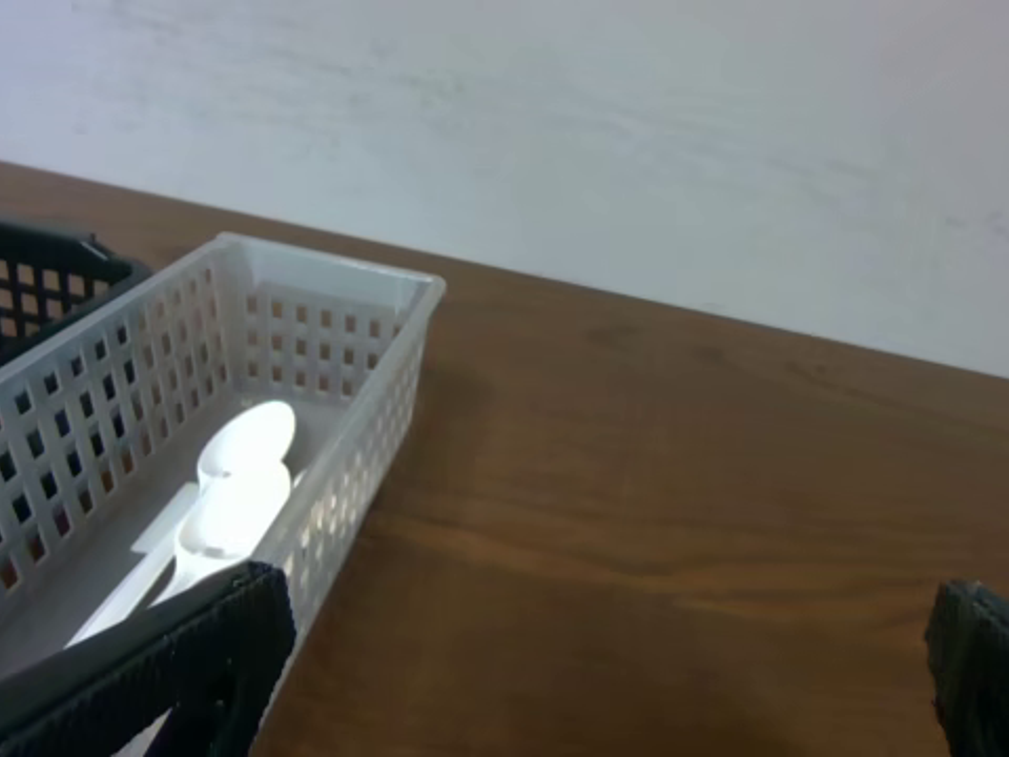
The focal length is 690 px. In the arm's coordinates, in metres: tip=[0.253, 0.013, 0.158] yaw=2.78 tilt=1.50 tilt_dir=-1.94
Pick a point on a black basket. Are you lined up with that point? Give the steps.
Black basket: at (28, 276)
Where the gripper would land if lowered straight down: below the picture
Gap right in the picture ≈ -0.287 m
Gap up in the picture ≈ 0.258 m
Picture right, in the arm's axes = (cos(yaw), sin(yaw)) = (cos(2.78), sin(2.78)) = (-0.935, 0.354)
Picture up, in the arm's axes = (-sin(yaw), cos(yaw)) = (-0.354, -0.935)
Move = gap right * picture right + gap up * picture up = -0.287 * (-0.935, 0.354) + 0.258 * (-0.354, -0.935) = (0.177, -0.343) m
Goal = tip + move = (0.253, 0.013) + (0.177, -0.343) = (0.430, -0.330) m
Length of the move = sqrt(0.177^2 + (-0.343)^2) = 0.386 m
Lined up (within 0.02 m)? 0.386 >= 0.02, so no
